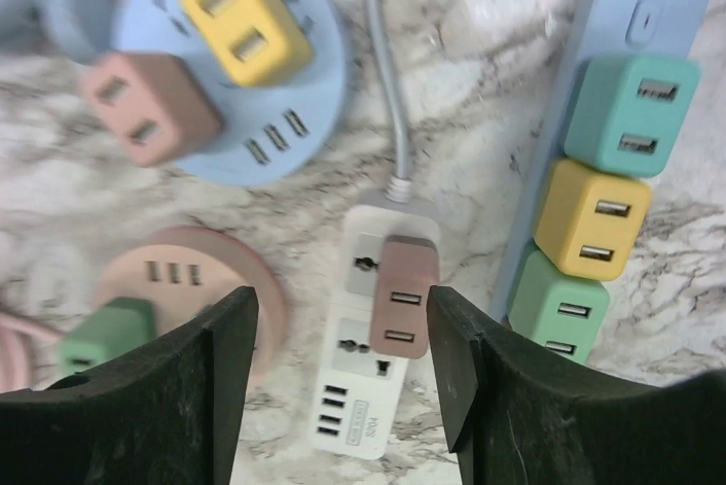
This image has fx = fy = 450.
the plug located at (638, 89) z distance from camera: 14.8 cm.
breadth of the plug located at (638, 89): 3.9 cm.
3D distance between the teal adapter located at (116, 330) and the plug located at (638, 89): 24.7 cm.
